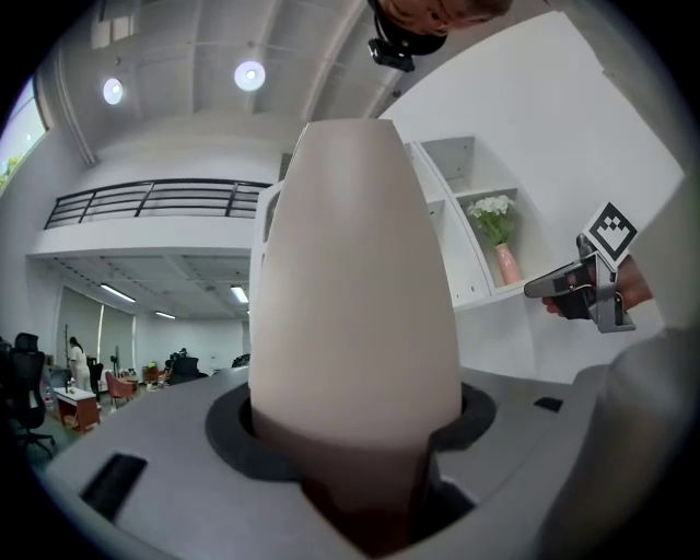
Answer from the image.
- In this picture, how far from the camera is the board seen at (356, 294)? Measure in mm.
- 77 millimetres
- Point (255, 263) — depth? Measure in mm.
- 535 millimetres
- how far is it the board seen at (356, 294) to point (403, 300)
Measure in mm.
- 23 millimetres
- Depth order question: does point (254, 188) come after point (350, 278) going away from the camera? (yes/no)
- yes
